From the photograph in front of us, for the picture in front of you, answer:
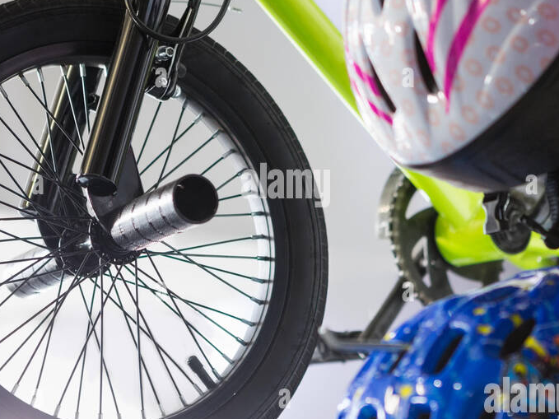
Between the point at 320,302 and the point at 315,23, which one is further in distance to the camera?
the point at 315,23

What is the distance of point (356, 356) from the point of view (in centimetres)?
125

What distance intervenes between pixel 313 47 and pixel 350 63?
0.45 m

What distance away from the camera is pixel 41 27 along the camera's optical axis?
1007 mm

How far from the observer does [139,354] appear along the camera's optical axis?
1127 millimetres

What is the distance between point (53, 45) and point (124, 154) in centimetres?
14

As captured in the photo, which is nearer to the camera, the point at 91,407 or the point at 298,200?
the point at 298,200

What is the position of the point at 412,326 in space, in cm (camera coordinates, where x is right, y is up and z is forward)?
(13, -12, 96)

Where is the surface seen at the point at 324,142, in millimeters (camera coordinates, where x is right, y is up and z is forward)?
(136, 199, 2876)

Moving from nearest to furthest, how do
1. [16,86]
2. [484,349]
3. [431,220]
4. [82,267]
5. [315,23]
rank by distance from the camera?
[484,349], [82,267], [315,23], [431,220], [16,86]

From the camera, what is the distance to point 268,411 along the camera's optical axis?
1.10m

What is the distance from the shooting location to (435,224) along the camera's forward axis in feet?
6.38

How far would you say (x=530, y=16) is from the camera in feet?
2.72

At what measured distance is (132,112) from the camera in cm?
104

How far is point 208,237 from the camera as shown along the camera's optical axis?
8.95 ft

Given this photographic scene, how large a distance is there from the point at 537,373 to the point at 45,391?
2.04m

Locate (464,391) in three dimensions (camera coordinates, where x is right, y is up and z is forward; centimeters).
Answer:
(16, -16, 83)

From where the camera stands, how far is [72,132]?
1.15 metres

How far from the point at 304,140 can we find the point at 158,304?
2.13ft

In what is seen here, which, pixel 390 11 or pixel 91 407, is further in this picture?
pixel 91 407

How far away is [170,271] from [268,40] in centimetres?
74

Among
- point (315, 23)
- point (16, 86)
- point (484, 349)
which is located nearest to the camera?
point (484, 349)

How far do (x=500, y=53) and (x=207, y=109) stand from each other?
0.41m
